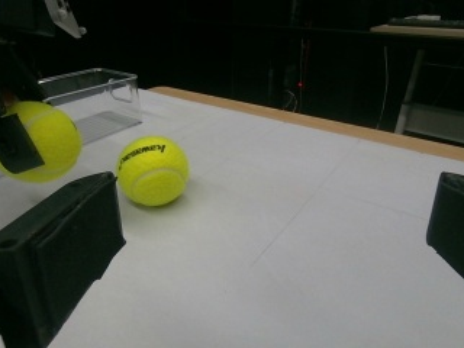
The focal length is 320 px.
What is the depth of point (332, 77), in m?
1.63
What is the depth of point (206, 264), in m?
0.24
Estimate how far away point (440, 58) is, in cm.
142.1
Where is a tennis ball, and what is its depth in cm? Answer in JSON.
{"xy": [152, 170], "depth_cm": 26.8}
